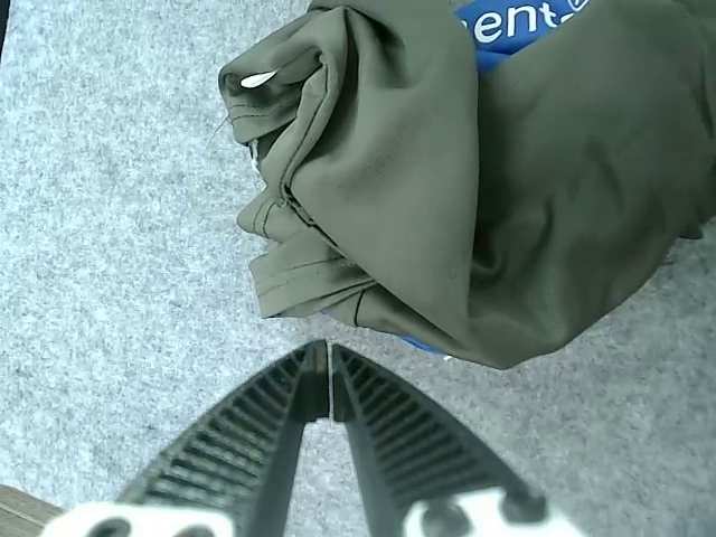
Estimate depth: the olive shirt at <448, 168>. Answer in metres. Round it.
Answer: 0.17 m.
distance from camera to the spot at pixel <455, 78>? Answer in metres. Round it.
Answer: 0.17 m.
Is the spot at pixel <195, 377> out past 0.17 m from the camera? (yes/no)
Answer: Yes.
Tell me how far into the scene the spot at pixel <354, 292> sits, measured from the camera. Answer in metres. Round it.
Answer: 0.22 m.
